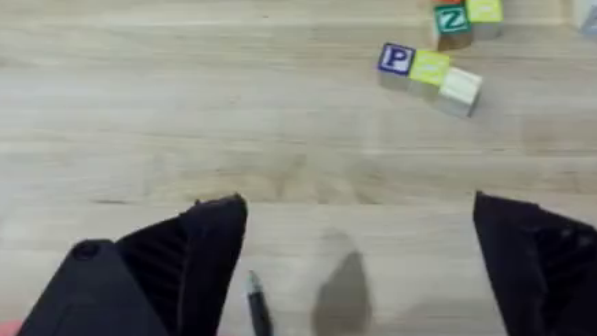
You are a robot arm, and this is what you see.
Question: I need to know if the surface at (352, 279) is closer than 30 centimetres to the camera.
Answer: Nope.

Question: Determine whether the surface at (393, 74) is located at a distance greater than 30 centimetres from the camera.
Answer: Yep.

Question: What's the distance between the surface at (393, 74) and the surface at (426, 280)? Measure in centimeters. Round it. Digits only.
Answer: 18

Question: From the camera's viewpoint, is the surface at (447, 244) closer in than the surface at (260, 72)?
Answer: Yep.

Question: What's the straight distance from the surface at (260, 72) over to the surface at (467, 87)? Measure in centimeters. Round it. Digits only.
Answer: 19

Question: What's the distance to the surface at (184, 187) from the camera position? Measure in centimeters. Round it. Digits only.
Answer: 46

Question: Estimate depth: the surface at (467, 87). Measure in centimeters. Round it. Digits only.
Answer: 42

